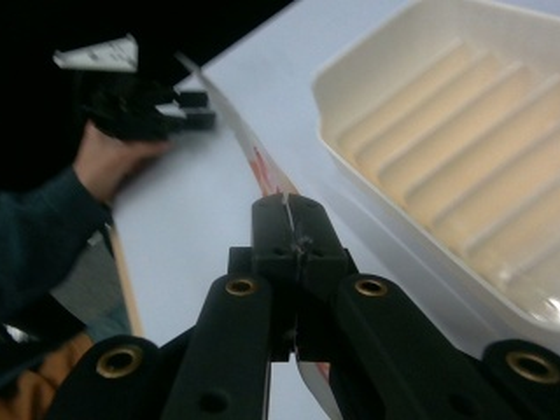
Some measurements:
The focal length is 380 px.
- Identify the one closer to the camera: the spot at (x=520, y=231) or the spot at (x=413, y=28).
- The spot at (x=520, y=231).
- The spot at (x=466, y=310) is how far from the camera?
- Estimated at 26.0 cm.
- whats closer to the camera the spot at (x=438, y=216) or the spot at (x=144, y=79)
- The spot at (x=438, y=216) is closest.
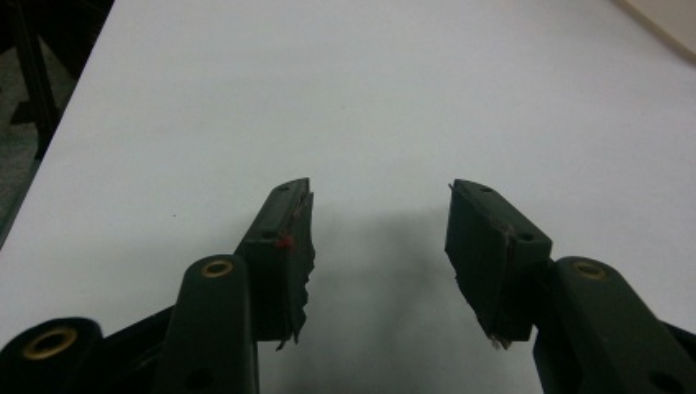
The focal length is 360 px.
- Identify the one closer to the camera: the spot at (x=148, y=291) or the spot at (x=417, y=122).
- The spot at (x=148, y=291).
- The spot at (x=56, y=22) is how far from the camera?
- Estimated at 103.5 cm.
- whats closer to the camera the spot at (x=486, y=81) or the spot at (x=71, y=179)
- The spot at (x=71, y=179) is closest.
